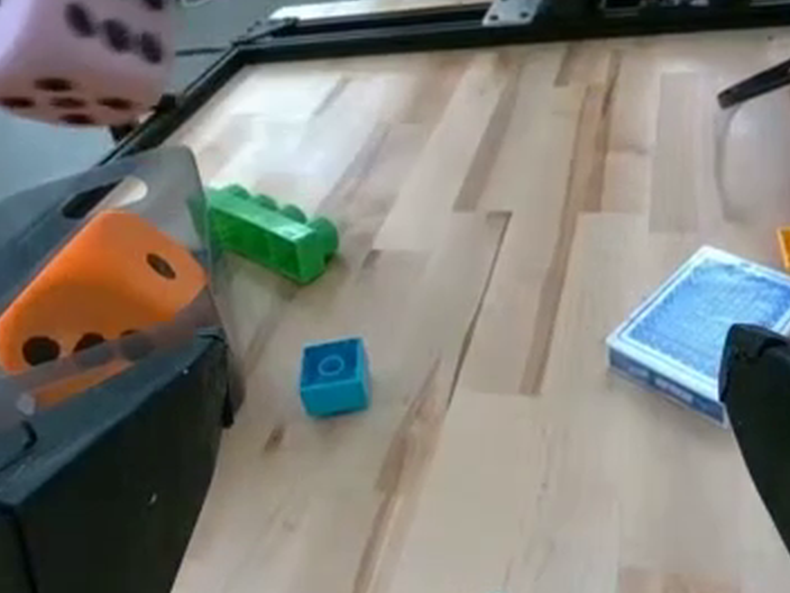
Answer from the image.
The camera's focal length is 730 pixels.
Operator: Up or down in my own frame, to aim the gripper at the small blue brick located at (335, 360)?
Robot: Down.
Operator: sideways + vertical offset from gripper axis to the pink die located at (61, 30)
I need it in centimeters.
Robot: Left 17.3 cm; up 2.8 cm.
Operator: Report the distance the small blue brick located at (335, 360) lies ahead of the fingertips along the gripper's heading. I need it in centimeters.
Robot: 23.1 cm.
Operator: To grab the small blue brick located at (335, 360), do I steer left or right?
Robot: Left.
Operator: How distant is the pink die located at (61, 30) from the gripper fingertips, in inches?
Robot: 11.9 in.
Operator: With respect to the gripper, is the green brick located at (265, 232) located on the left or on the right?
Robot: Left.
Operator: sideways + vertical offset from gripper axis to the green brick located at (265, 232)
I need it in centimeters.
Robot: Left 10.8 cm; down 10.7 cm.
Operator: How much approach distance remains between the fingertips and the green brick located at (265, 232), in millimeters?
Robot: 346 mm.
